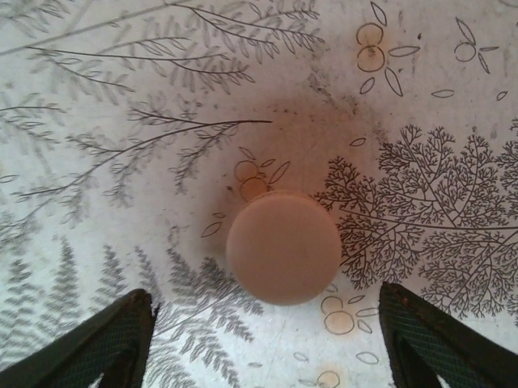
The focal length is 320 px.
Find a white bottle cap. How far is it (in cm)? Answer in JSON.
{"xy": [283, 246], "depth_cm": 10.5}
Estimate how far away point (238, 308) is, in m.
0.121
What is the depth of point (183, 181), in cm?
11.7
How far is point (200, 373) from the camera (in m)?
0.125
